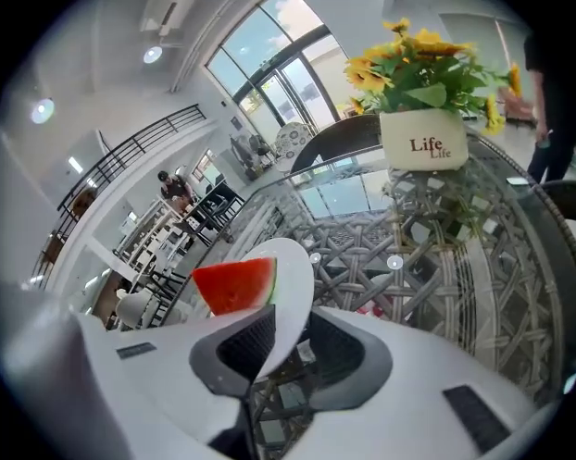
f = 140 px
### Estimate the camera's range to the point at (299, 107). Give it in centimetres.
301.3 centimetres

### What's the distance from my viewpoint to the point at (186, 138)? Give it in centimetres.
304.2 centimetres

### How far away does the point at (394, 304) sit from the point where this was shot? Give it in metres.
0.088 metres

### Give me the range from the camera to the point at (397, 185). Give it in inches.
6.3 inches

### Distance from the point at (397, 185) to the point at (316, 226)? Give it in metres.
0.131 metres

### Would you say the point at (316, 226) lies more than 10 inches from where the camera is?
No

